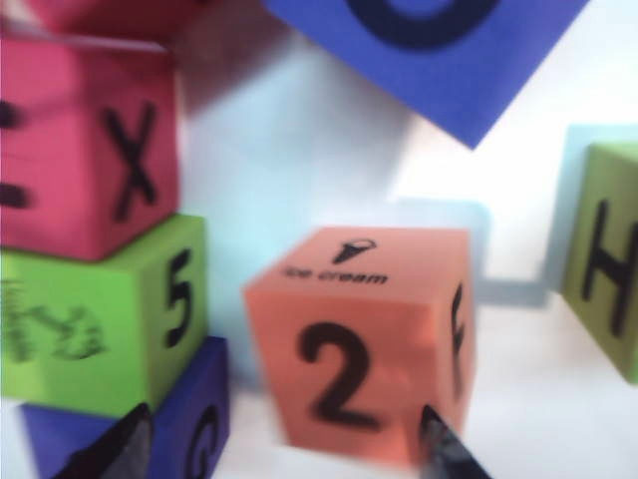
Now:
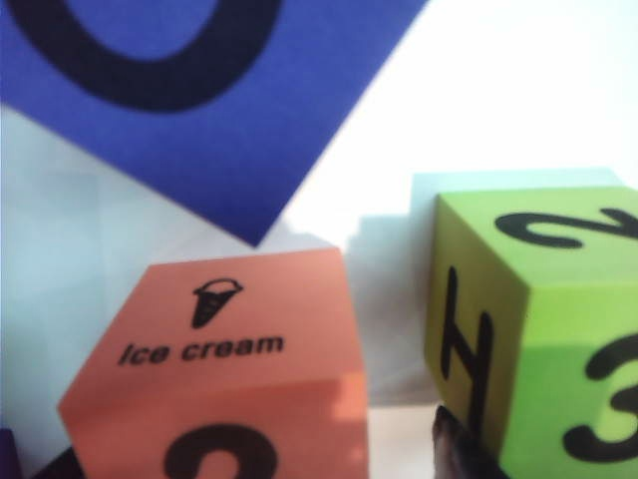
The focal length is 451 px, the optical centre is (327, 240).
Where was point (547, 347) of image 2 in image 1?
out of view
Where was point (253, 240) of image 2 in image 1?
[472, 139]
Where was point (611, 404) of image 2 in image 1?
out of view
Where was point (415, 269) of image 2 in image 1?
[564, 214]
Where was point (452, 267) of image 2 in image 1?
[601, 201]
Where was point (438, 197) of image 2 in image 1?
[592, 144]
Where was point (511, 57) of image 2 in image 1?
out of view
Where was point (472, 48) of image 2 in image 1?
[623, 22]
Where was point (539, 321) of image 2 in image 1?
out of view
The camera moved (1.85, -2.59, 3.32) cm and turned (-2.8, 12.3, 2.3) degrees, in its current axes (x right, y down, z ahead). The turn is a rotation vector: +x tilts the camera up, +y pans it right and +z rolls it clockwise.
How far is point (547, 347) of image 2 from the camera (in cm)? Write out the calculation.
Same point in image 1: out of view, so can't triangulate
Estimated depth ≈ 7.3 cm
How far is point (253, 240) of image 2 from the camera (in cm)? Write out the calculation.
Same point in image 1: (472, 139)
Lens distortion: small
With the camera's turn undone = (472, 139) rotated by (2.8, -12.3, -2.3) degrees = (367, 117)
Disparity in y = 117 - 240 = -123 px
Pixels from centre = 117 - 240 = -123 px
Depth = (focal length × move down - pixels from centre × move ahead) / disparity = (451 × (-2.59) - (-123) × 3.32) / (-123) = (-1168.09 - (-408.36)) / (-123) = -759.73 / (-123) = 6.2 cm
